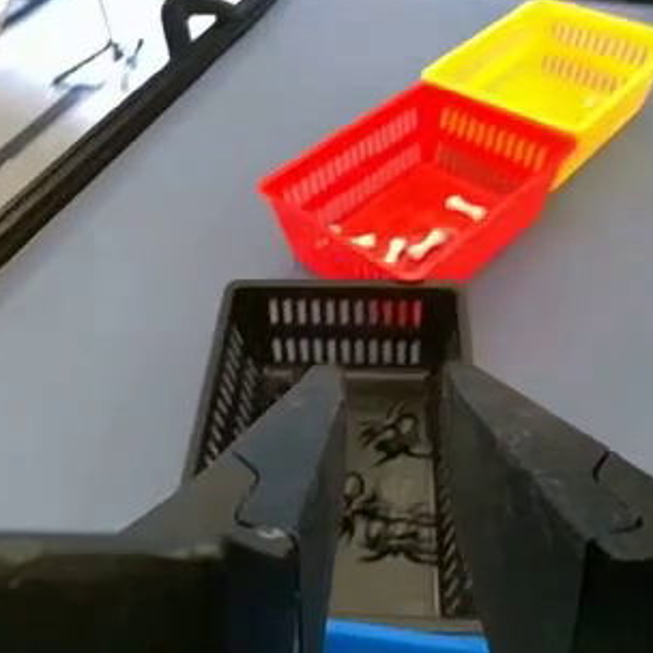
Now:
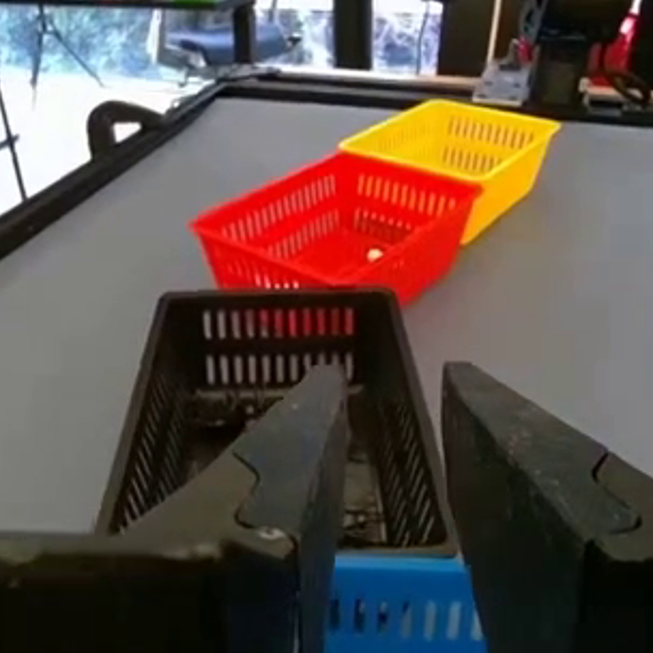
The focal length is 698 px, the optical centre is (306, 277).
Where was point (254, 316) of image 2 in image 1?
[320, 305]
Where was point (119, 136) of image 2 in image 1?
[193, 32]
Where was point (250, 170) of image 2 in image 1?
[329, 78]
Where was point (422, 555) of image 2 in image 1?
[459, 624]
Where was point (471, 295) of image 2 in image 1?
[553, 257]
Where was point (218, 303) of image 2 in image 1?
[284, 292]
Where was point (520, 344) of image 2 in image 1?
[599, 325]
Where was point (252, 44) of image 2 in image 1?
out of view
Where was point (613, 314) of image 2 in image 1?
out of view
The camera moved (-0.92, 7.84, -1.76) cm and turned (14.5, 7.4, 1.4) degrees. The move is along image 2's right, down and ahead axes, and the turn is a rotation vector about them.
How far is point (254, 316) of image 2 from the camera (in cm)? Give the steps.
In image 1: (320, 305)
Lens distortion: small
Without the rotation = (320, 305) rotated by (-14.5, -7.4, -1.4) degrees = (231, 489)
Disparity in y = 489 - 316 = 173 px
Pixels from centre = 489 - 277 = 212 px
Depth = (focal length × move down - pixels from centre × move ahead) / disparity = (698 × 7.84 - 212 × (-1.76)) / 173 = (5472.32 - (-373.12)) / 173 = 5845.44 / 173 = 33.8 cm
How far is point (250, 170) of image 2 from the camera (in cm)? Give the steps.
In image 1: (329, 78)
Lens distortion: small
Without the rotation = (329, 78) rotated by (-14.5, -7.4, -1.4) degrees = (236, 260)
Disparity in y = 260 - 170 = 90 px
Pixels from centre = 260 - 277 = -17 px
Depth = (focal length × move down - pixels from centre × move ahead) / disparity = (698 × 7.84 - (-17) × (-1.76)) / 90 = (5472.32 - 29.92) / 90 = 5442.4 / 90 = 60.5 cm
